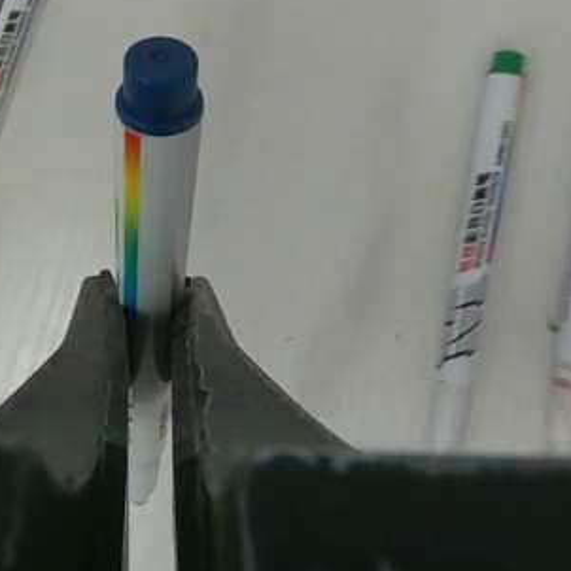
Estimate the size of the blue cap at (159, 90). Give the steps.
Physical span ≈ 1.1 cm
Opposite edges: (159, 36), (159, 135)
Span in pixels = 135 - 36 = 99 px
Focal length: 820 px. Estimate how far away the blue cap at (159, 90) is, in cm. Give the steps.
Distance = focal length · physical span / span in pixels = 820 · 1.1 / 99 = 9.1 cm
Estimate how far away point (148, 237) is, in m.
0.111
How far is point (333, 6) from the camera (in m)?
0.265
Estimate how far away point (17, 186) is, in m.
0.283
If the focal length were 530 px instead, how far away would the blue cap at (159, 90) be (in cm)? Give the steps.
Distance = focal length · physical span / span in pixels = 530 · 1.1 / 99 = 5.9 cm
